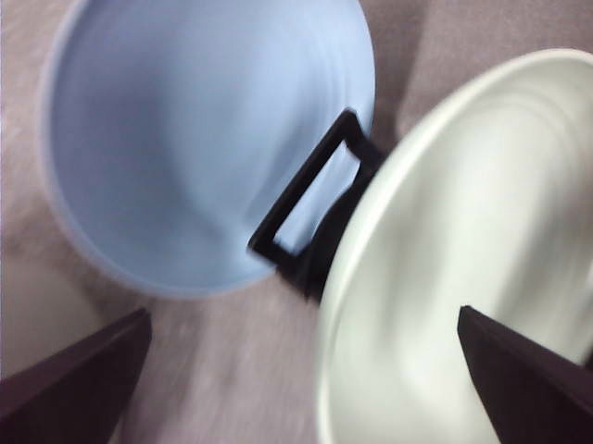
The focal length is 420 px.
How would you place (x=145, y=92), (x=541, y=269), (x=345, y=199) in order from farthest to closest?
(x=345, y=199)
(x=541, y=269)
(x=145, y=92)

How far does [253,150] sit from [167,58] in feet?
0.241

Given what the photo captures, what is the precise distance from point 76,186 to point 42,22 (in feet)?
1.317

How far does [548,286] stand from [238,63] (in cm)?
21.1

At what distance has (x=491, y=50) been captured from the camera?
316 mm

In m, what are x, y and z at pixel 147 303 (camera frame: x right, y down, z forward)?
(-0.125, 0.066, 0.336)

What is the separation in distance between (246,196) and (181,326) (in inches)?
4.87

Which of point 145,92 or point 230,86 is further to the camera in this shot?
point 230,86

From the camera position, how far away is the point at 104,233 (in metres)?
0.211

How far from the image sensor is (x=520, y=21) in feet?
1.043

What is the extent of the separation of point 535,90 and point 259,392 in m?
0.245

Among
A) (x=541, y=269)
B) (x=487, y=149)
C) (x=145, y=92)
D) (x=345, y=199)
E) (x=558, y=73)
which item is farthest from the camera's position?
(x=345, y=199)

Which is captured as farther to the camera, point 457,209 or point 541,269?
point 541,269

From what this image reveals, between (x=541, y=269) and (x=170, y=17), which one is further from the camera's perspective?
(x=541, y=269)

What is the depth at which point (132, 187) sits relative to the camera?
218 mm

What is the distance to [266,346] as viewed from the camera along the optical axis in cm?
30.1

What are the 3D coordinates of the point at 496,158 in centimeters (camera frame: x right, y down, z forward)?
(8.6, -2.8, 18.9)

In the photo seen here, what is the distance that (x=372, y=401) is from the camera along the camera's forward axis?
17.3 cm

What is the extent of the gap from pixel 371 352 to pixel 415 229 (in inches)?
2.18

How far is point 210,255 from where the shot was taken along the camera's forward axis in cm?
26.5

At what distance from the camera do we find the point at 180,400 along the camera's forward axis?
0.306 m

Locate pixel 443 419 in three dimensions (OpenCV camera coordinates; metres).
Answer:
(0.067, 0.096, 0.204)

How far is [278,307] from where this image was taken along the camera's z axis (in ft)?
1.006
